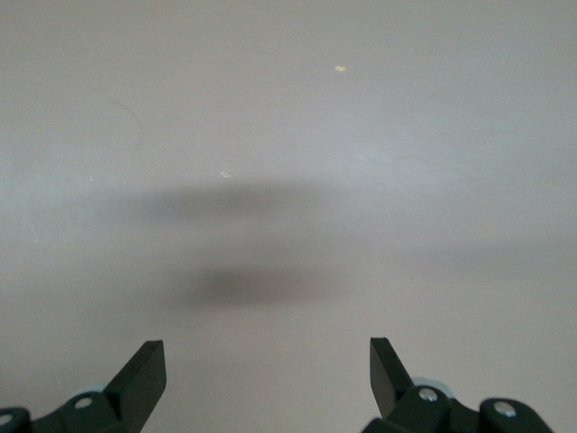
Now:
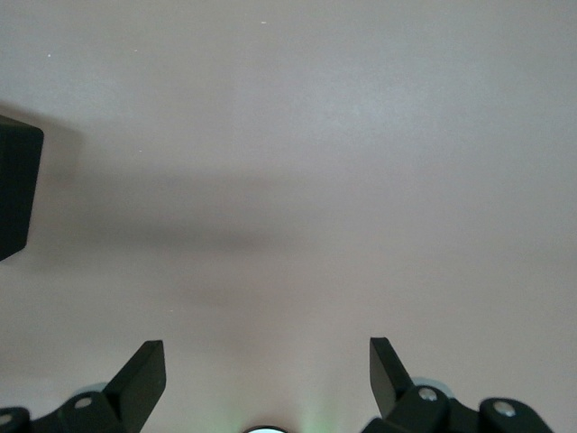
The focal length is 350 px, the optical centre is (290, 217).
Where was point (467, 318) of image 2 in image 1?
out of view
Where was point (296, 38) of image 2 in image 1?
[270, 194]
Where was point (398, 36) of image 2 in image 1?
[432, 172]
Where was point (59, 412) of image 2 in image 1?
on the gripper
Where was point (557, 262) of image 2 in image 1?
out of view
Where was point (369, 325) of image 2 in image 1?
out of view
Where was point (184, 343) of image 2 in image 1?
out of view
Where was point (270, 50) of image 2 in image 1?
[233, 216]
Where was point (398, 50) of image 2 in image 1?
[433, 192]
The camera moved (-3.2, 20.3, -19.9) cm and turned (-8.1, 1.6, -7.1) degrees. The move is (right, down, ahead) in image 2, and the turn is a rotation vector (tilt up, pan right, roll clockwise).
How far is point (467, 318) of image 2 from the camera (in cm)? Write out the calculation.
Same point in image 1: out of view, so can't triangulate
Estimated depth ~ 62.2 cm
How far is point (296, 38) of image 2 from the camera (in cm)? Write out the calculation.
Same point in image 1: (270, 194)
Lens distortion: small
Corrected for the turn = (270, 194) rotated by (8.1, -1.6, 7.1) degrees = (266, 141)
Shift in y = 141 - 38 = 103 px
Pixels from centre = 141 - 217 = -76 px
Depth = (focal length * move down - pixels from centre * move ahead) / shift = (350 * 20.3 - (-76) * (-19.9)) / 103 = (7105 - 1512.4) / 103 = 5592.6 / 103 = 54.3 cm
